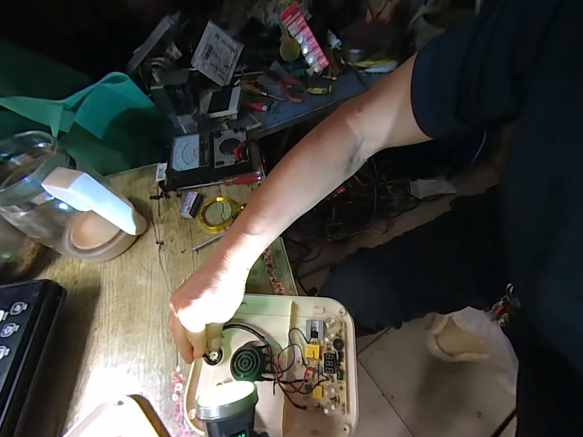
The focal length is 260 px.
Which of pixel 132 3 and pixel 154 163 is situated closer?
pixel 154 163

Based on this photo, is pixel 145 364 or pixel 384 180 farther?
pixel 384 180

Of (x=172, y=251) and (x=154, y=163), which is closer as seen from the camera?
(x=172, y=251)

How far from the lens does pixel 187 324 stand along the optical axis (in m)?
0.309

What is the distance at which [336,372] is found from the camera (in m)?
0.331

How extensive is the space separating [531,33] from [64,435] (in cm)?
62.3

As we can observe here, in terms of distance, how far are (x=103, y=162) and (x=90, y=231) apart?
169 mm

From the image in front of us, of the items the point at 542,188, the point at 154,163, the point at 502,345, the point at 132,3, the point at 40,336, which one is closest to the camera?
the point at 542,188

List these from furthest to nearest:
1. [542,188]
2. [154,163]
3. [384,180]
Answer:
[384,180], [154,163], [542,188]

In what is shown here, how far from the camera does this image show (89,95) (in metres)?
0.429

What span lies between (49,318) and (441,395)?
877 millimetres

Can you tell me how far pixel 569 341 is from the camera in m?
0.273

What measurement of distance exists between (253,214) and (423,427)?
74.3 cm

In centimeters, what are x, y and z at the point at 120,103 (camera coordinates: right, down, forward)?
(-31.5, -21.2, 47.8)

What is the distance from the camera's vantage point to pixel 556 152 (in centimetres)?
21.1

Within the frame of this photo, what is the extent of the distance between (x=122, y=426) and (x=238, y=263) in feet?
0.832

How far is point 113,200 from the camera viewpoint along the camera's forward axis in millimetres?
364

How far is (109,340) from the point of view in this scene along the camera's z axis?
1.276 feet

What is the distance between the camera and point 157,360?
1.221ft

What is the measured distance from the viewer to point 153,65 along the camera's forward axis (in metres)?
0.691

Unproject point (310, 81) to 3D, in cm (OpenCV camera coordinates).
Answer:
(5.3, -38.3, 72.8)

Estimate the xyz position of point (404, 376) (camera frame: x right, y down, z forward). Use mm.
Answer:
(315, 441, 725)

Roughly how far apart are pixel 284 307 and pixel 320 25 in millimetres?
789
